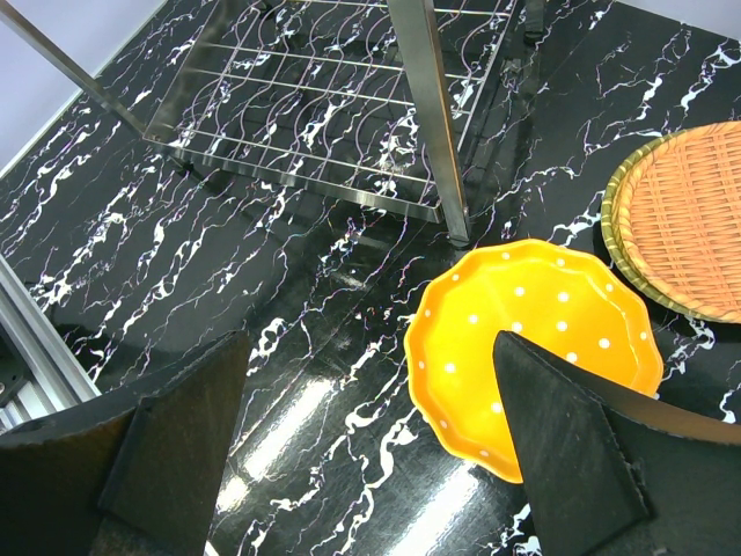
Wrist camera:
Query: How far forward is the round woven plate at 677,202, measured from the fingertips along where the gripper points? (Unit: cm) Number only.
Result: 21.8
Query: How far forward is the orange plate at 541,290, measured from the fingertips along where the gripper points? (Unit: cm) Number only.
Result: 16.4
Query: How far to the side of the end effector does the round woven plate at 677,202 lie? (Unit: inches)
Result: right by 10.3
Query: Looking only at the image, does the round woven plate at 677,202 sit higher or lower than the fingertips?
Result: higher
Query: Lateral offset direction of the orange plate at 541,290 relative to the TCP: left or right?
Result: right
